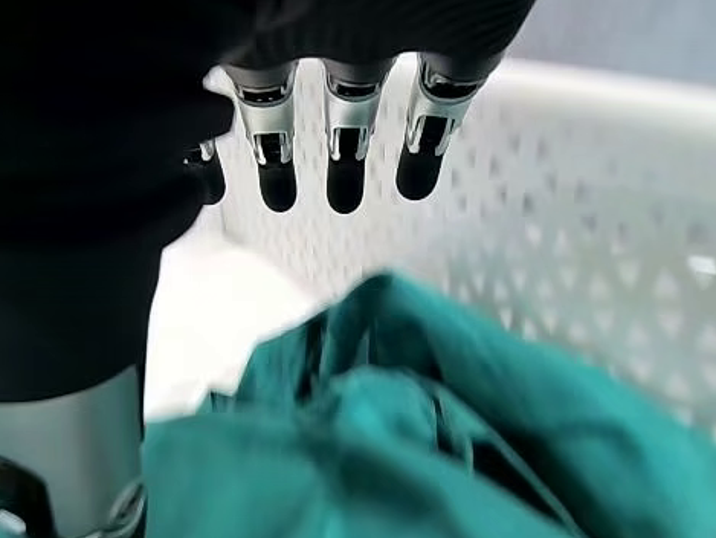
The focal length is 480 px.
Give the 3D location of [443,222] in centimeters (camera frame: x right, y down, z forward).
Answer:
(3.8, -2.0, 22.5)

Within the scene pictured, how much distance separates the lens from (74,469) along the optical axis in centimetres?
6.1

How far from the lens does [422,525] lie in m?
0.118

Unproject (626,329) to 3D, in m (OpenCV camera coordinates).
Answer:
(0.092, 0.022, 0.178)

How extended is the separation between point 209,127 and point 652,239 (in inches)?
5.89

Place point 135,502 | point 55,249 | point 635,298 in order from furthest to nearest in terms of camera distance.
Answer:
point 635,298 > point 135,502 > point 55,249

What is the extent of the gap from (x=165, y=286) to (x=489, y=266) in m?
0.234

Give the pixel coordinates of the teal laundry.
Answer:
(423, 506)

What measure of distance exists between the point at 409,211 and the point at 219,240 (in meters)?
0.183

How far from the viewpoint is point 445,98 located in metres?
0.135

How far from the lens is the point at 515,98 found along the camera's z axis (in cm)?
18.0

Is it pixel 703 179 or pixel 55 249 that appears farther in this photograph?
pixel 703 179

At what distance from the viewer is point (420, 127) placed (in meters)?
0.147

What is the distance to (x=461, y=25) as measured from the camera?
89mm

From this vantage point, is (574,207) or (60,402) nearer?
(60,402)

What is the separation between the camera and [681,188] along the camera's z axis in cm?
15.4

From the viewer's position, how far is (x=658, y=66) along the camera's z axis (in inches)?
14.97
